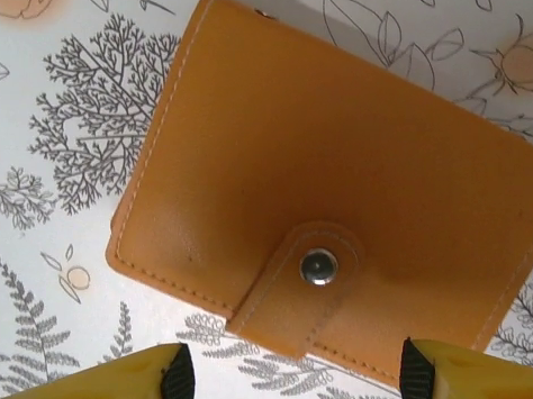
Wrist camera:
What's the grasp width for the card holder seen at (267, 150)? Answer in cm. Around 10.2cm
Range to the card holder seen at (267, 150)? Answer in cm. Around 10.7cm
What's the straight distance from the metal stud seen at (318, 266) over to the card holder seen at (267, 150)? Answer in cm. Around 3.1cm
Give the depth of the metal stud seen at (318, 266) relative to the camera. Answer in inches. Around 4.3in
